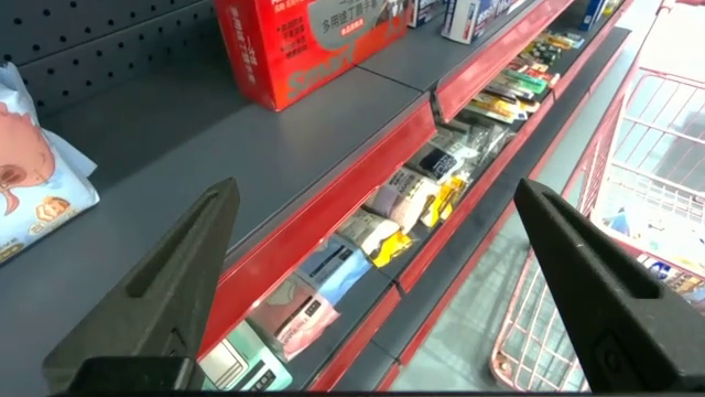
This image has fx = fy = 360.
Question: From where the camera sits, does the grey shelf at pixel 220,143 lie nearer than the spot at pixel 473,203? Answer in JSON.
Answer: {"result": true}

Question: the spot at pixel 327,149 or the spot at pixel 499,319 nearer to camera
Answer in JSON.
Answer: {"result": "spot at pixel 327,149"}

Question: Does the spot at pixel 440,140 appear closer to the camera than the spot at pixel 252,163 in this picture? Answer in JSON.
Answer: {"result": false}

Question: From this vantage point, how far off is the spot at pixel 82,121, in centimeters? Answer in JSON.
Answer: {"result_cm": 37.8}

